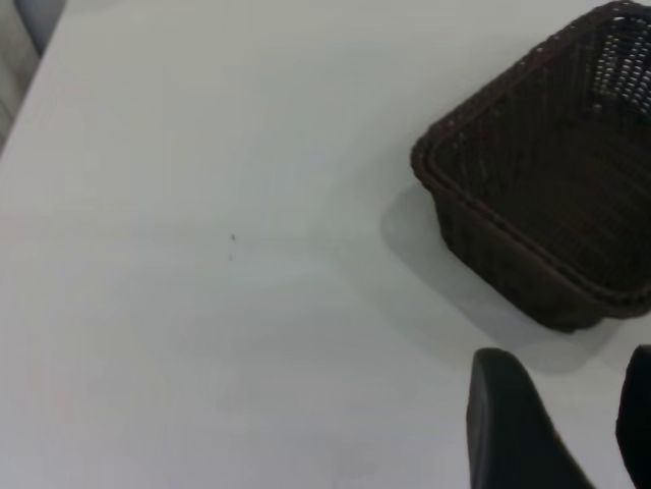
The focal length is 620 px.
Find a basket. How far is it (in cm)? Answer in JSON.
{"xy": [534, 170], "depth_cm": 55.2}
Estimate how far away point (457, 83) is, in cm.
63.2
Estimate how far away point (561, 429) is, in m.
0.440
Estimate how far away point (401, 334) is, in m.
0.476
